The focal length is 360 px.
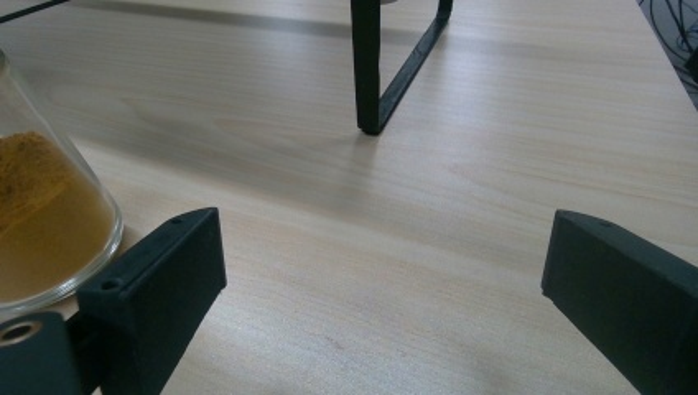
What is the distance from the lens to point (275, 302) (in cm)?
17.8

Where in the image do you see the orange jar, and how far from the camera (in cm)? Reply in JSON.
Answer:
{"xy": [41, 223], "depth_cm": 15.5}

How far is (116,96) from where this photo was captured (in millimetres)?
328

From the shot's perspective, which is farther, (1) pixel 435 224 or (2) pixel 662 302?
(1) pixel 435 224

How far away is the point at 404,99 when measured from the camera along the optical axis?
304 millimetres

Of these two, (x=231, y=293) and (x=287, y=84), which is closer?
(x=231, y=293)

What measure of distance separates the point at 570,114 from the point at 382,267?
0.208 metres

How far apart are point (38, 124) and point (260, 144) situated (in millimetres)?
136

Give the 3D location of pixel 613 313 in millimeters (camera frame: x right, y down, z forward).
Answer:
(56, 25, 76)

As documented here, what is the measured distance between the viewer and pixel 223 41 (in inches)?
15.76

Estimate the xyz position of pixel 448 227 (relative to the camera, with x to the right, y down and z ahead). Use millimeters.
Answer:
(58, 18, 208)

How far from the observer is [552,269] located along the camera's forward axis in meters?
0.094

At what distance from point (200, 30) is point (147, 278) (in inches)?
17.70

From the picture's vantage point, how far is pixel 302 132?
0.911 feet

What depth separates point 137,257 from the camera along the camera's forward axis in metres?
0.067

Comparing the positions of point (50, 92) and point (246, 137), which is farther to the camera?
point (50, 92)

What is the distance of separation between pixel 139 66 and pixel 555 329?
42.2 cm

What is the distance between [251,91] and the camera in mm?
323
